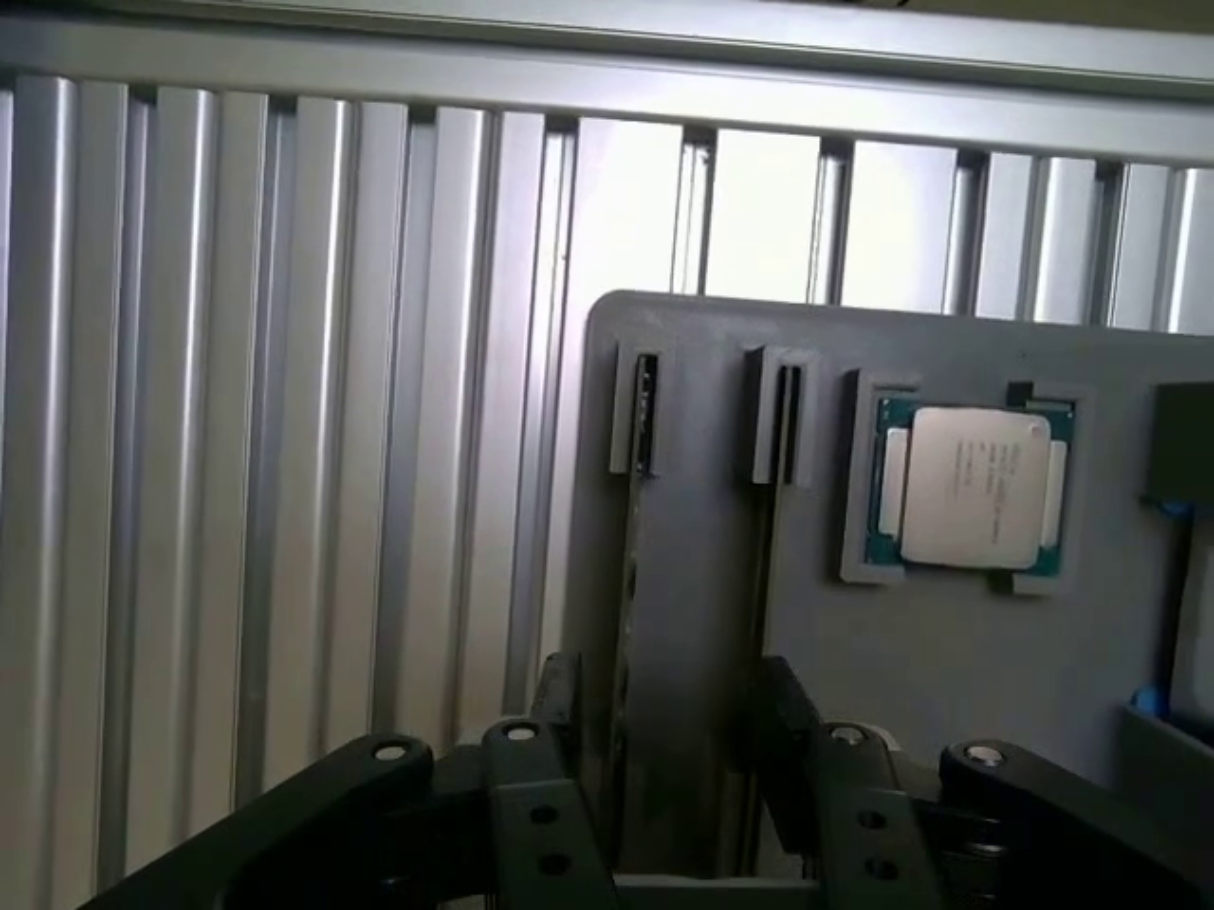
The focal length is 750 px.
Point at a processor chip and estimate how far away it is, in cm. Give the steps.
Position in the image: (975, 512)
Endpoints: (971, 568), (987, 410)
Size in pixels = sqrt((987 - 971)^2 + (568 - 410)^2) = 159 px
Real size ≈ 4.2 cm
Distance = focal length * real size / size in pixels = 750 * 4.2 / 159 = 19.8 cm
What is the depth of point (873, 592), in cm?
21.1
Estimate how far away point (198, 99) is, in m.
0.21
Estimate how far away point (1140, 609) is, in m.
0.21
